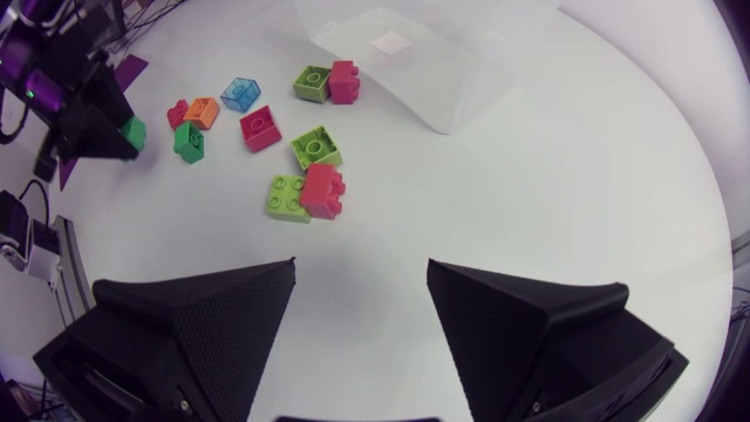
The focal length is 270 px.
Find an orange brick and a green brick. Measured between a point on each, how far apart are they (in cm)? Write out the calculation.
Orange brick: at (202, 113), depth ~ 24.4 cm
Green brick: at (285, 209), depth ~ 19.1 cm
Difference in the image plane ~ 15.8 cm
Depth difference = 24.4 - 19.1 = 5.3 cm
Total distance = sqrt(difference in the image plane**2 + depth difference**2) = sqrt(15.8**2 + 5.3**2) = 16.7 cm
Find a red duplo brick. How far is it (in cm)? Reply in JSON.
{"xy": [261, 134], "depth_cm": 21.7}
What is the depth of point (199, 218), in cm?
21.5
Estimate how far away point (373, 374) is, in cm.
15.6
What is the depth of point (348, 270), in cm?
18.8
